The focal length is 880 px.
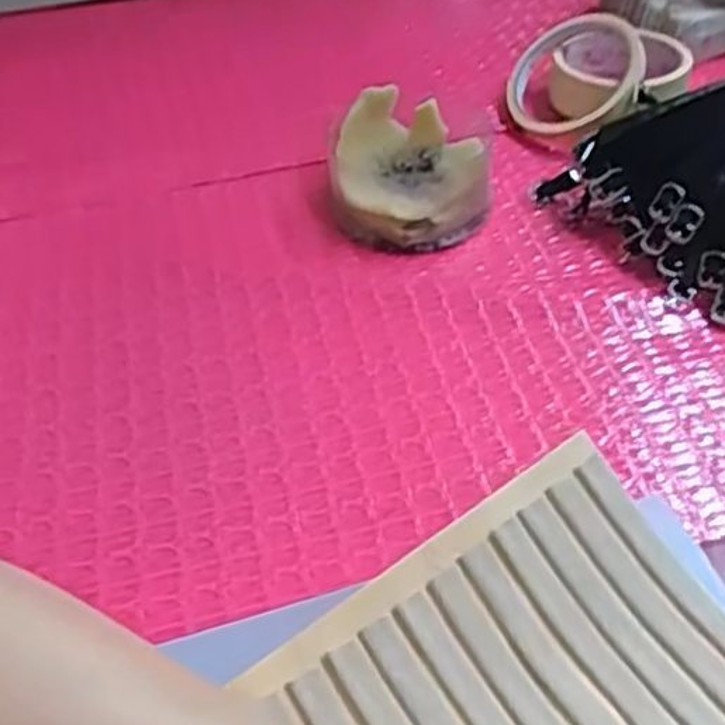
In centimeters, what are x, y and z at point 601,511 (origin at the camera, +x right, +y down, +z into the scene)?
(8.2, 5.1, 29.7)

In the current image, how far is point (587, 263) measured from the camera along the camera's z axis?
489 millimetres

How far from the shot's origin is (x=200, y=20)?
797mm

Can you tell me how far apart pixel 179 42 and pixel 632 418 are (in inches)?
23.69

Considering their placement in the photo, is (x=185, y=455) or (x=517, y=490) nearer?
(x=517, y=490)

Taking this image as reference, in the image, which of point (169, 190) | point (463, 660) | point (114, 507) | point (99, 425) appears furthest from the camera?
point (169, 190)

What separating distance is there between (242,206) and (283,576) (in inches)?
10.77

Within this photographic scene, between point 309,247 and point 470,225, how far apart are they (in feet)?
0.310

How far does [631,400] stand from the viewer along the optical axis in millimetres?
415

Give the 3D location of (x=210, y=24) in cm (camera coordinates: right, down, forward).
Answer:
(-13.5, -30.1, 80.6)

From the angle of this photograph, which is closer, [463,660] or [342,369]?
[463,660]

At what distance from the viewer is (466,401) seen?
0.420 meters

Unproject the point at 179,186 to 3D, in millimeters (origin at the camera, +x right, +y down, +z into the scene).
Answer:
(-113, -109, 559)

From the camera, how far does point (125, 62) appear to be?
2.546ft

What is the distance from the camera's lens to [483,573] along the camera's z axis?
27.9 centimetres

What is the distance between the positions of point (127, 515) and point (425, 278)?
0.202 meters

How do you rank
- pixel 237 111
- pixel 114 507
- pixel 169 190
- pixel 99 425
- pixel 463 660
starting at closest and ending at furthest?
pixel 463 660 → pixel 114 507 → pixel 99 425 → pixel 169 190 → pixel 237 111

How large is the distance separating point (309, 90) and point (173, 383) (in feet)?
1.743

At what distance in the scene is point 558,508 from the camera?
0.963 ft

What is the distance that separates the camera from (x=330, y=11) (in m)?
0.811

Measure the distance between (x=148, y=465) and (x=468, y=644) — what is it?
7.41 inches

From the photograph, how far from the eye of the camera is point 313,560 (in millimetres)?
362

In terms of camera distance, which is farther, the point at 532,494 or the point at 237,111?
the point at 237,111
